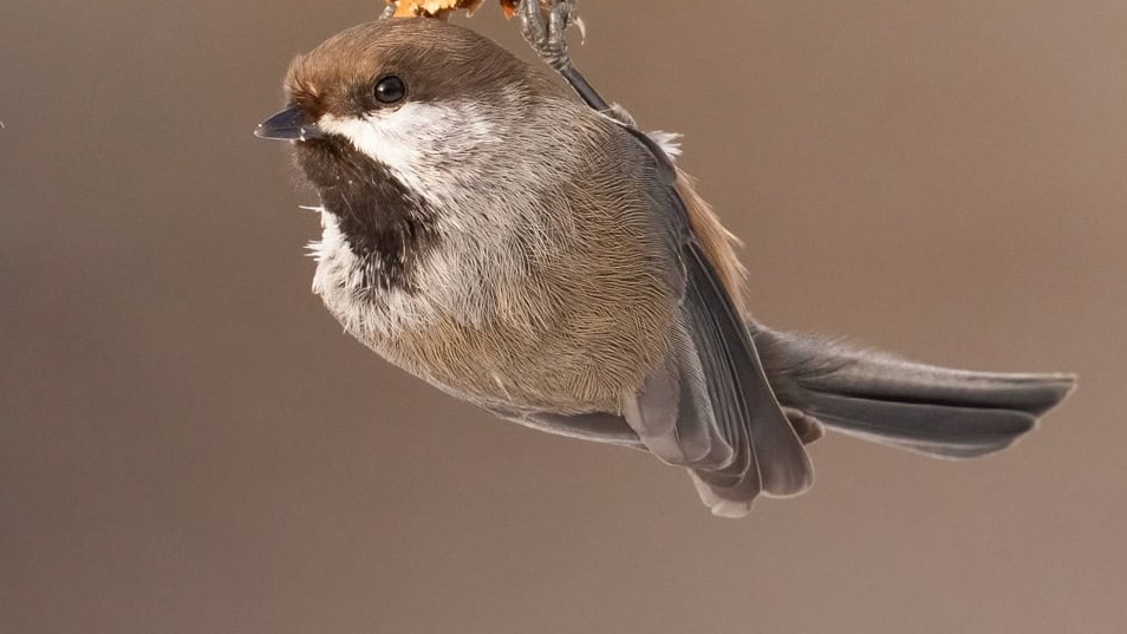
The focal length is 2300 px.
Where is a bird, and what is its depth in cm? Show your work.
Pixel: (584, 270)
Edges: (286, 93), (981, 455)
Size in pixels = √((981 - 286)² + (455 - 93)²) = 784 px
Physical size ≈ 11.7 cm
Depth = focal length × physical size / size in pixels = 2300 × 11.7 / 784 = 34.3 cm
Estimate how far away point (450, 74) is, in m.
0.321
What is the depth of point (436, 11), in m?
0.313
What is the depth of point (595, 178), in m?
0.346
